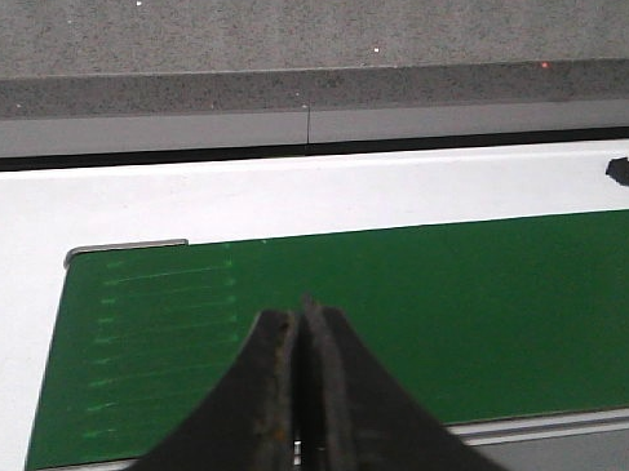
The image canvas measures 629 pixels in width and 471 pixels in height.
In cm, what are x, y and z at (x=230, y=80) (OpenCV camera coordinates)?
(-7.4, -13.6, 54.9)

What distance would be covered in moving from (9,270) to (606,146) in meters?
0.558

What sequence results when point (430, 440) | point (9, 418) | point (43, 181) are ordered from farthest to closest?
point (43, 181), point (9, 418), point (430, 440)

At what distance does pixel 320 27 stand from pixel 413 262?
0.288 metres

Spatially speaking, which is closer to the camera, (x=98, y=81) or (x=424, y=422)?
(x=424, y=422)

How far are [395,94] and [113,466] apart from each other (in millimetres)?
402

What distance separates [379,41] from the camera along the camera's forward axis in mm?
591

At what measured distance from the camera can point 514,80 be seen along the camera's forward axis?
0.588 meters

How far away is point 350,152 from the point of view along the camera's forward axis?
0.623 m

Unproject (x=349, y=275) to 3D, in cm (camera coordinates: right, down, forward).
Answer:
(2.2, 2.5, 40.6)

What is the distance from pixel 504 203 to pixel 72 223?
376 mm

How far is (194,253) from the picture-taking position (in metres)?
0.416

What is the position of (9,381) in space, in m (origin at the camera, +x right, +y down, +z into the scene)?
(-0.201, 0.096, 0.420)

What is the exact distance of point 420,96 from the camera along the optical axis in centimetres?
58.7

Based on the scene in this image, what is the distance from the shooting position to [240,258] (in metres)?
0.415

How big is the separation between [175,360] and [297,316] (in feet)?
0.819

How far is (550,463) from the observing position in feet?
1.261

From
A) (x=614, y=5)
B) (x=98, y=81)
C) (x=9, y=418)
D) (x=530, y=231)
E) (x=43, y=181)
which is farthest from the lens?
(x=614, y=5)

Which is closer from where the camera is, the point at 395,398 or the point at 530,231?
the point at 395,398

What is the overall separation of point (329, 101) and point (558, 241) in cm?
24.5

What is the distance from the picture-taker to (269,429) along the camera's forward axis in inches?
2.98

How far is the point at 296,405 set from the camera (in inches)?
4.33

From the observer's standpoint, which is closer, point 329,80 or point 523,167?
point 329,80
